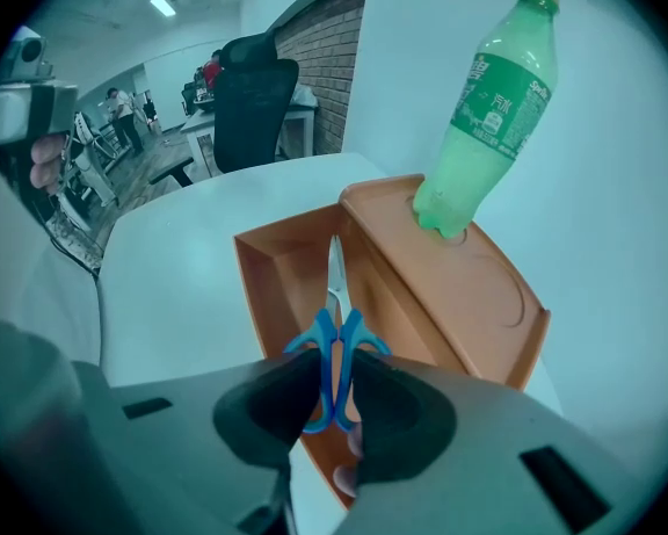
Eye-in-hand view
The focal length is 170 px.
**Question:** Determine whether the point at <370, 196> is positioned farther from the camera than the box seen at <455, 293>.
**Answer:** Yep.

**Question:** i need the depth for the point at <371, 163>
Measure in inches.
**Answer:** 15.3 in.

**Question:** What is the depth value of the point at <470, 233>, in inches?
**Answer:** 6.6 in.

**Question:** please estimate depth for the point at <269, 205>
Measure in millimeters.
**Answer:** 263 mm.

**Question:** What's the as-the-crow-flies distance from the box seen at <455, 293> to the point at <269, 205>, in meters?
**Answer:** 0.273 m.

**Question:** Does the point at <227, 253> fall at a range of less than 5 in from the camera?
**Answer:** Nope.

